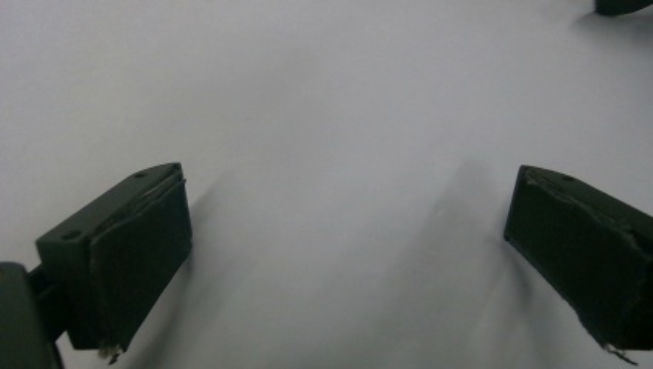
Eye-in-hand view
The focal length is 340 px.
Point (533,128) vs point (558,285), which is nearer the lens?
point (558,285)

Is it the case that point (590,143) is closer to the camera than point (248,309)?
nope

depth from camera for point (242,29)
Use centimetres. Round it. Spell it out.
thirteen centimetres

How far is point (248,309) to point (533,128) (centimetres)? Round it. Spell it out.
eleven centimetres

